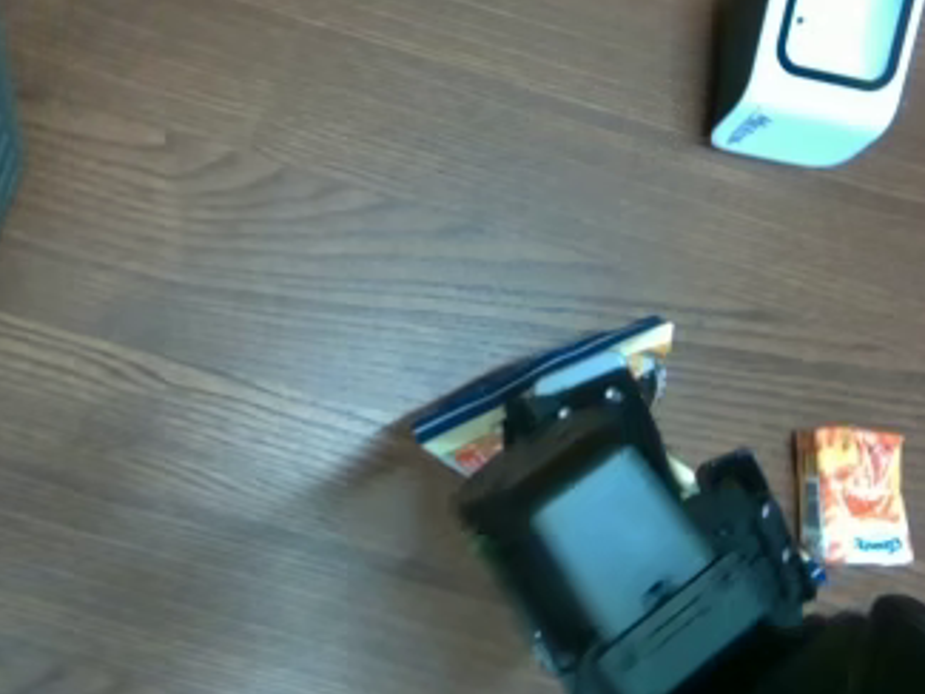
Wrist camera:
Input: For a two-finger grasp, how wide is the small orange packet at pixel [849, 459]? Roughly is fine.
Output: It's about 2 in across.
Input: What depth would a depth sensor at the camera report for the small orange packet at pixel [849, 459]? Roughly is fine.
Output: Roughly 20 in from the viewpoint.
